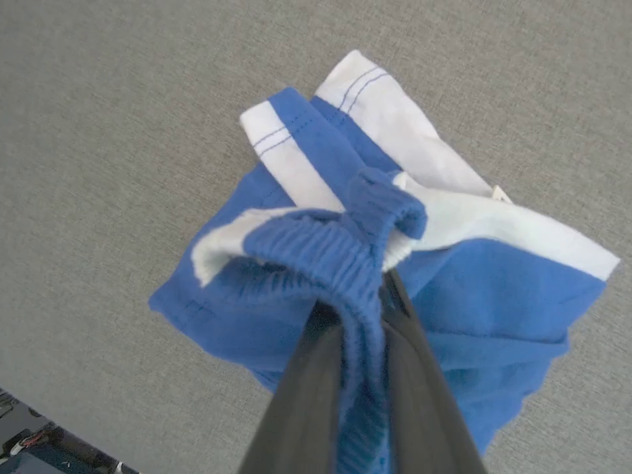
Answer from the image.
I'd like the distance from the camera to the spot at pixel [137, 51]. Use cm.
around 17.9 cm
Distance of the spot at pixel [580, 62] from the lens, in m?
around 0.152 m
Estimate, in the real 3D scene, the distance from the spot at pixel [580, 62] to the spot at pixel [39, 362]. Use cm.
around 34.4 cm
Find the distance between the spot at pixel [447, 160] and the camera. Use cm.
around 14.8 cm
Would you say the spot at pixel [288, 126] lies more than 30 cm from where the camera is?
nope
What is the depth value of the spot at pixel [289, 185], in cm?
around 15.5 cm
